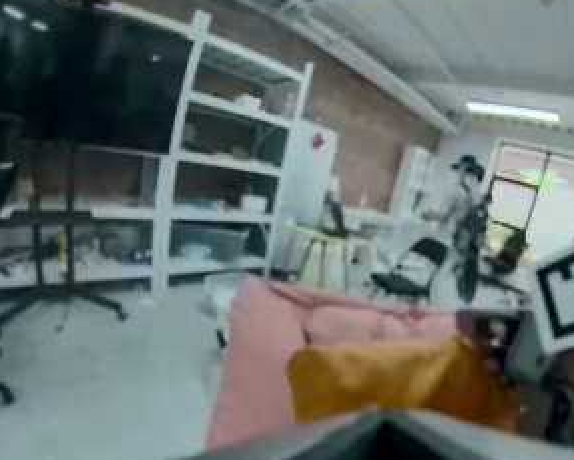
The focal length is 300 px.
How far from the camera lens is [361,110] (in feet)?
12.540

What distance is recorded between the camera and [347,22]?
3.046 m

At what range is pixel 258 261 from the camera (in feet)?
9.075

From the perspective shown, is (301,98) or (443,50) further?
(443,50)

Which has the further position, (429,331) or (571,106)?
(571,106)

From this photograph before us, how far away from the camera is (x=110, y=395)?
124.7 cm

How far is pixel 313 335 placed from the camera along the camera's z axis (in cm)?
47.6

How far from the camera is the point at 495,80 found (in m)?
2.767

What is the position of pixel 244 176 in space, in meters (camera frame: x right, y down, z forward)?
(-0.431, -0.534, 3.090)

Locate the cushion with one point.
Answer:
(385, 377)

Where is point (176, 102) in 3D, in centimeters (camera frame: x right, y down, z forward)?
(-68.6, -76.4, 182.4)

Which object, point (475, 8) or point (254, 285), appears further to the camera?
point (475, 8)

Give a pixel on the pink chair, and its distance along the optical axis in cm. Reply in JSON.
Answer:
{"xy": [254, 353], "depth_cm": 41.6}

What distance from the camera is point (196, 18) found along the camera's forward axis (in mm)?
1912

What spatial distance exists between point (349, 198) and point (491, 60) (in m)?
2.469

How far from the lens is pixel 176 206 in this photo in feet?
8.005

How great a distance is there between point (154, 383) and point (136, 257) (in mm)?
1125

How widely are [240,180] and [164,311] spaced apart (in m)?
1.508

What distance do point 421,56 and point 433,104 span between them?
1.412 meters
